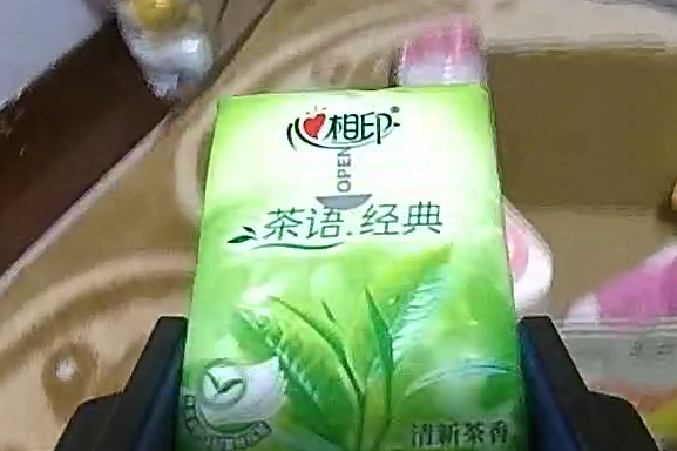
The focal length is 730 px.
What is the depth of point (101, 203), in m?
0.456
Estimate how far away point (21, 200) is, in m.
1.161
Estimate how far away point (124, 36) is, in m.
1.350
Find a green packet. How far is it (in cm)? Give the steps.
Pixel: (349, 348)
Edges: (191, 298), (512, 294)
Apparent size = √((512 − 191)² + (298 − 294)²) = 321 px
Physical size ≈ 4.8 cm
Depth = focal length × physical size / apparent size = 730 × 4.8 / 321 = 10.9 cm
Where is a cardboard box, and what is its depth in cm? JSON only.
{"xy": [596, 130], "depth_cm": 34.3}
